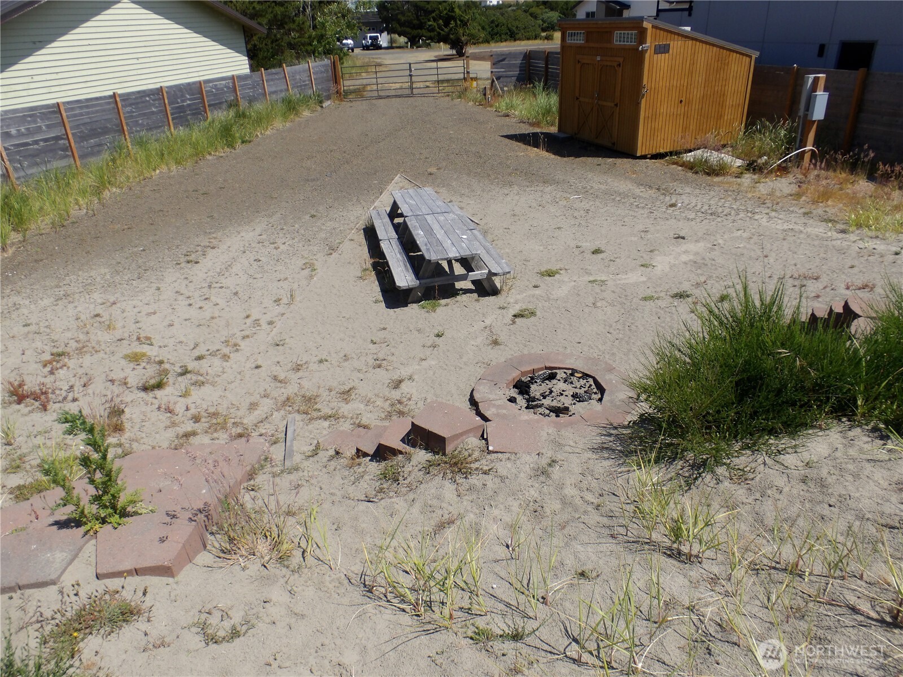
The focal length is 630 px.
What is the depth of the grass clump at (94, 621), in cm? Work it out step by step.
Opposite edges: (47, 650), (146, 591)
Real size ≈ 45.3 cm
Size in pixels = √((146 − 47)² + (650 − 591)²) = 115 px
Depth = focal length × real size ÷ size in pixels = 630 × 45.3 ÷ 115 = 248.2 cm
